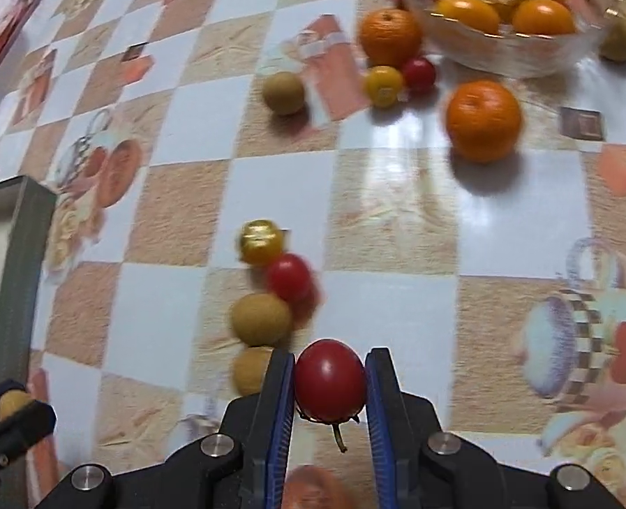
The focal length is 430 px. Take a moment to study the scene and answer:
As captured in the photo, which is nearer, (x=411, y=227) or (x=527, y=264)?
(x=527, y=264)

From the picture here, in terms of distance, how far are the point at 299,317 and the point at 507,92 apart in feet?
0.462

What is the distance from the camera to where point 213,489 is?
6.5 cm

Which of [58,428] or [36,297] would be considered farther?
[36,297]

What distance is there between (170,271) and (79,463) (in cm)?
13.5

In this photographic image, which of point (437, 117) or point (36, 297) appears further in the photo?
point (36, 297)

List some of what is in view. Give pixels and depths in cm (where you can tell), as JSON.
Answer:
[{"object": "glass bowl", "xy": [505, 57]}, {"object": "red cherry tomato", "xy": [330, 382], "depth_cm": 10.9}]

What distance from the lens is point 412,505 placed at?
0.200 feet

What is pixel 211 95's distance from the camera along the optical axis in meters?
0.269

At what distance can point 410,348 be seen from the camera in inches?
6.96

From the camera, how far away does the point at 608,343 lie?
14.7cm

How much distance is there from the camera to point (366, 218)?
203 mm

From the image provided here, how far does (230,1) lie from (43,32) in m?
0.322

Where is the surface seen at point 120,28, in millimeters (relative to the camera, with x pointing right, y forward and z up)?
(-196, 359, 227)

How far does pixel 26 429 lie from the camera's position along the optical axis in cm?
15.3

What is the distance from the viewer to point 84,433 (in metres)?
0.217

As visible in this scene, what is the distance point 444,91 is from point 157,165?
18.2cm

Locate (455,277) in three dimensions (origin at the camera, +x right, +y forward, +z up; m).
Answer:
(0.062, 0.180, -0.010)
